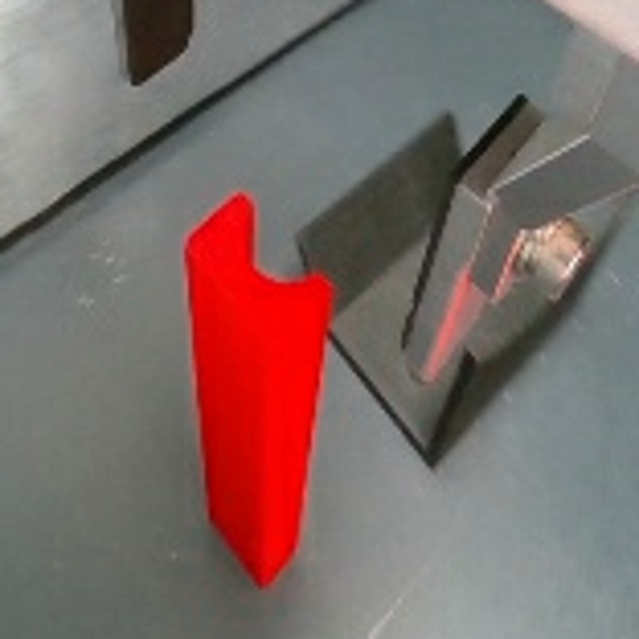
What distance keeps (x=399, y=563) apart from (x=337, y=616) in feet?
0.11

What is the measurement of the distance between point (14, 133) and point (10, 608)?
7.75 inches

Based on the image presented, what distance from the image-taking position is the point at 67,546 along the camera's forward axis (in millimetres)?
286

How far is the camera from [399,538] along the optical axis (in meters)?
0.31

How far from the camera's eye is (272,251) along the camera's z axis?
374 mm

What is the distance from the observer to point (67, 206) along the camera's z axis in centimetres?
37.3

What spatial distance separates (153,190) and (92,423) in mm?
123

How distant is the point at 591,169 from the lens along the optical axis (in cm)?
9.7

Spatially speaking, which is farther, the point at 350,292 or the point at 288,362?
the point at 350,292

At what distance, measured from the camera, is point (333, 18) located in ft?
1.54

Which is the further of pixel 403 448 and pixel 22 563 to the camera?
pixel 403 448

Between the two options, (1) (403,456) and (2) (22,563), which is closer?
(2) (22,563)

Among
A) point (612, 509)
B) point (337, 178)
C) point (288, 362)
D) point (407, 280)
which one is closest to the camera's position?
point (288, 362)

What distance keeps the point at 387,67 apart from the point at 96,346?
25.1cm

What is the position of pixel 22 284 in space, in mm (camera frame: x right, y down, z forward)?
(-168, -15, 346)

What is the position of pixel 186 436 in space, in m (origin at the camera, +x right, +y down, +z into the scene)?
(-0.067, 0.044, 0.317)

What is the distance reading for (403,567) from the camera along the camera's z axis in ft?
0.99

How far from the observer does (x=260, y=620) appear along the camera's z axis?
283 mm

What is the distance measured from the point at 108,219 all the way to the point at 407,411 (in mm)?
192

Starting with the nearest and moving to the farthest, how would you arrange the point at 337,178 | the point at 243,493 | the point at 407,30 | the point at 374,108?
the point at 243,493
the point at 337,178
the point at 374,108
the point at 407,30

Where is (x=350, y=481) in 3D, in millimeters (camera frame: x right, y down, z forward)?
(14, 59, 317)

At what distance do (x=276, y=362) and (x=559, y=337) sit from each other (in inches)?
9.39

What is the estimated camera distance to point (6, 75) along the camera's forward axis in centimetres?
34.4
